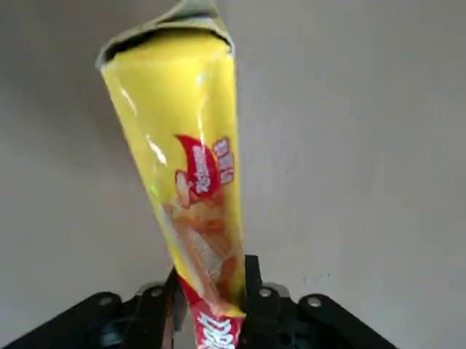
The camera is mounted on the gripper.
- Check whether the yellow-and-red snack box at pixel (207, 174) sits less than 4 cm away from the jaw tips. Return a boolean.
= false
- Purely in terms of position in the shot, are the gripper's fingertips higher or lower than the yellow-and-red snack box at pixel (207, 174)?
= lower
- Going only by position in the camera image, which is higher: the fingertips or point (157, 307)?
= the fingertips
